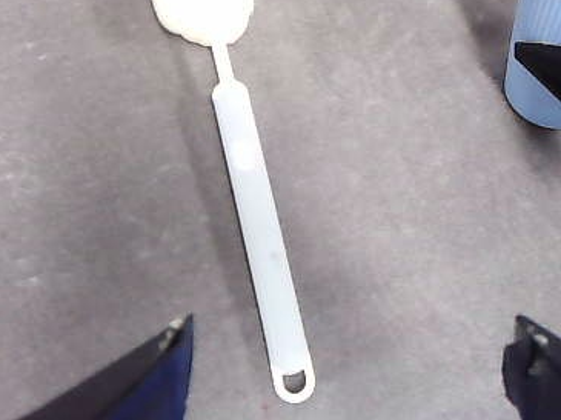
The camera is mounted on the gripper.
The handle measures 1.9 cm across.
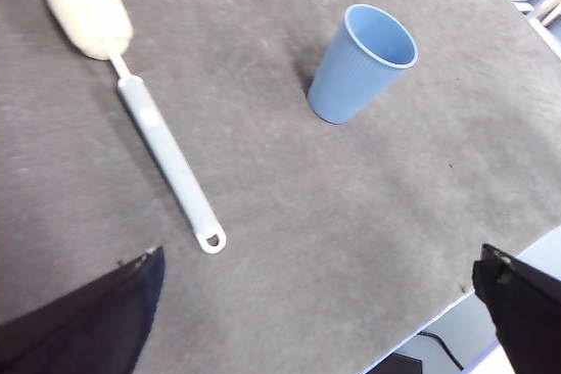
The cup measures 7.0 cm across.
